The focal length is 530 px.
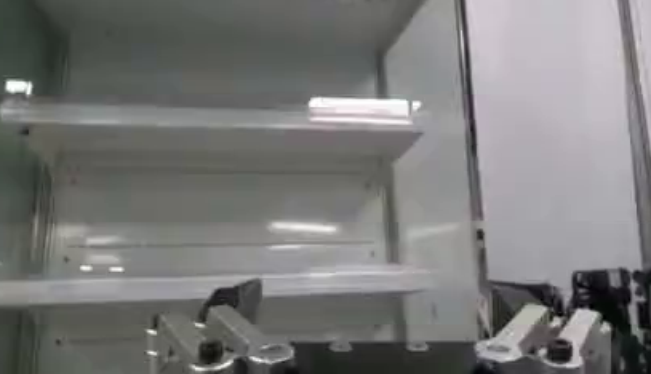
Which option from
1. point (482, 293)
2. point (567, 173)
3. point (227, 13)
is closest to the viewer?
point (482, 293)

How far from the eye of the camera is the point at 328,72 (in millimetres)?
1557

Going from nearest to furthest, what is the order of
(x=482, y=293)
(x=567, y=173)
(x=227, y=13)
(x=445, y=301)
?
(x=482, y=293) < (x=445, y=301) < (x=227, y=13) < (x=567, y=173)

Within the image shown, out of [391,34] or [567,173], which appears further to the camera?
[567,173]

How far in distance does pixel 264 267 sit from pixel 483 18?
3.951 feet

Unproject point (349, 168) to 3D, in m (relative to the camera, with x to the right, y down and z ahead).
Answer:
(0.068, -0.053, 1.491)

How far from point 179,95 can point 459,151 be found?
0.80m

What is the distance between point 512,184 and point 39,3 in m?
1.49

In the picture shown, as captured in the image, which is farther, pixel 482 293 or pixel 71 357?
pixel 71 357

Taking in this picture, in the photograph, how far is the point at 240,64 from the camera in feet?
4.94

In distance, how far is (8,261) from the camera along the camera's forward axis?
114.8 centimetres

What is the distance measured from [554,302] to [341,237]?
56.1 cm

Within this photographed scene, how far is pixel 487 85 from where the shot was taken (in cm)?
183.5

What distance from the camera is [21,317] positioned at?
122.9cm

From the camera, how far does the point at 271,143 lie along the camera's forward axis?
1270 millimetres

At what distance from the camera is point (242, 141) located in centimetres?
124.5

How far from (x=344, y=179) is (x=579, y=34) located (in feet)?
3.84

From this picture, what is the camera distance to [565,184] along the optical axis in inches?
72.88

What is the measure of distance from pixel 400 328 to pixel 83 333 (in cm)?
79.2

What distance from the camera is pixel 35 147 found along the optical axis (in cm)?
121.9

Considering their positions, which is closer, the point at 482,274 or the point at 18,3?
the point at 482,274

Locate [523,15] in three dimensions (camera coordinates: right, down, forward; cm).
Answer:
(74.0, -64.1, 192.1)

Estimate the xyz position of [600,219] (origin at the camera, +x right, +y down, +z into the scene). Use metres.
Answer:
(0.987, 0.117, 1.870)
